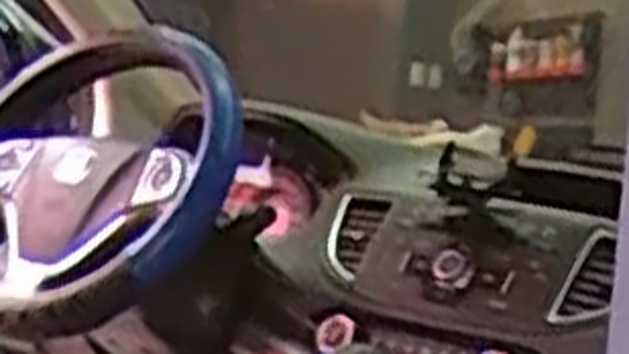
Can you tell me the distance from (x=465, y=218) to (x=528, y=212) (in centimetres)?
9.7

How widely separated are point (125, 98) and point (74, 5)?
226 mm

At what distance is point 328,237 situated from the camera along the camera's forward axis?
1.607 m

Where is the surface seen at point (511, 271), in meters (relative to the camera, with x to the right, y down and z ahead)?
(0.195, 0.094, 1.394)

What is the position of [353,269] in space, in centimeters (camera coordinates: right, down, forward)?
(4.1, 9.8, 150.9)

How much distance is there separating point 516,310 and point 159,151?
0.406m

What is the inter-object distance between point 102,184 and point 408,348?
37.8 cm

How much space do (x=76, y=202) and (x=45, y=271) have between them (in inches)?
3.77

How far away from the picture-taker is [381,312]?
139.9 cm

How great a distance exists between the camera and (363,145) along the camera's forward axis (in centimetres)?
169.8

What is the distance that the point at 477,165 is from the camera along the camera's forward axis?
1445 millimetres

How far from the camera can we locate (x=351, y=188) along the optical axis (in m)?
1.620

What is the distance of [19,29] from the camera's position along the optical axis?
1958 mm

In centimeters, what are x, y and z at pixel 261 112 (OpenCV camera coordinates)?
(-6.5, -7.9, 177.6)

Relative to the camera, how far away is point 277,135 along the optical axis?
1.801 metres

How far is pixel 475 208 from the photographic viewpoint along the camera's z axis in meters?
1.382

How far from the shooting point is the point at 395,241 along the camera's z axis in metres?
1.470
